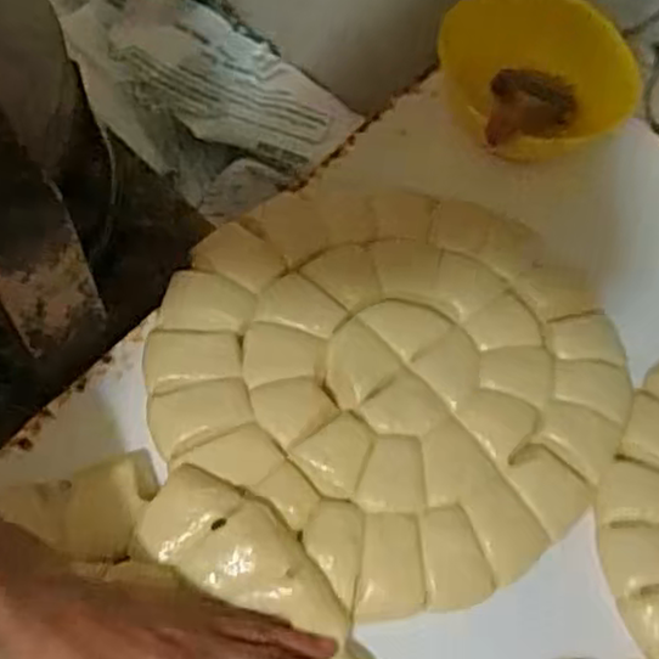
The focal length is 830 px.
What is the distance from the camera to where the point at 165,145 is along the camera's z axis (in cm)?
106.1

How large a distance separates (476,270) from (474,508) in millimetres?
185

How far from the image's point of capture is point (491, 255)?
2.083 feet

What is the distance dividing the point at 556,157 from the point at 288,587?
1.362 ft

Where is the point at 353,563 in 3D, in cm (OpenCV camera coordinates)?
(1.5, 15.2, 52.8)

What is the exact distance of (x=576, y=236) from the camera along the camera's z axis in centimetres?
70.5

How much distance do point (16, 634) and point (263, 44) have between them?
0.784 metres

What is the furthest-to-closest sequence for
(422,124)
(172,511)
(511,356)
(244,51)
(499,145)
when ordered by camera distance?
(244,51), (422,124), (499,145), (511,356), (172,511)

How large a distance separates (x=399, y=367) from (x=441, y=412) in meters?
0.044

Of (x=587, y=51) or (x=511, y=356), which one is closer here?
(x=511, y=356)

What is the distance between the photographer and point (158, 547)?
51.0 centimetres

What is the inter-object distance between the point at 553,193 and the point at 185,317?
1.065ft

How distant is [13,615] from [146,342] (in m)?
0.238

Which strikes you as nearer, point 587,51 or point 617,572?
point 617,572

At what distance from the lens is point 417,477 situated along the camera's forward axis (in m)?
0.549

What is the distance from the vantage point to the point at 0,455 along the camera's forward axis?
563 millimetres

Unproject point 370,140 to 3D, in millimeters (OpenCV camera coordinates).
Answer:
(35, -158, 720)

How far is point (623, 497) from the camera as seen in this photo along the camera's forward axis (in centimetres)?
56.1

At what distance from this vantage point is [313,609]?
0.506 meters

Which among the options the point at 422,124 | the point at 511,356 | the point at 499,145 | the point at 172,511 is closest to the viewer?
the point at 172,511

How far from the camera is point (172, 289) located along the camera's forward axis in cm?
61.4

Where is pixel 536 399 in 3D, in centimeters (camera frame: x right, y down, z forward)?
(14.7, 5.0, 58.2)
